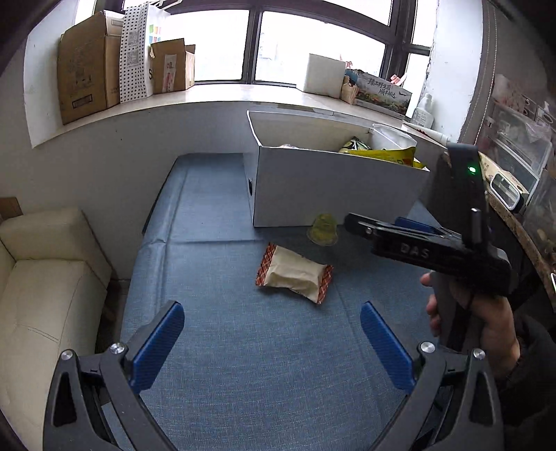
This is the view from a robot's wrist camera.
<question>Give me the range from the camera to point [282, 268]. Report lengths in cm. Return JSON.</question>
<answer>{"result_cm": 24}</answer>
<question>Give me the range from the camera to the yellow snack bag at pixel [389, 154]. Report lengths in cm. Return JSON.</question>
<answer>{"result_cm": 27}</answer>
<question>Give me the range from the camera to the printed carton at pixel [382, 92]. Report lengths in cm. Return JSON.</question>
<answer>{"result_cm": 65}</answer>
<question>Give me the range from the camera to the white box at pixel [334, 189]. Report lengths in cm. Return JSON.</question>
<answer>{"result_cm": 27}</answer>
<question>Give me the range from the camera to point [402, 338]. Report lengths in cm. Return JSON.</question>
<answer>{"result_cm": 7}</answer>
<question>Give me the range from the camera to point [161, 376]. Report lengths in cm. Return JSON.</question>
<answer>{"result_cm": 15}</answer>
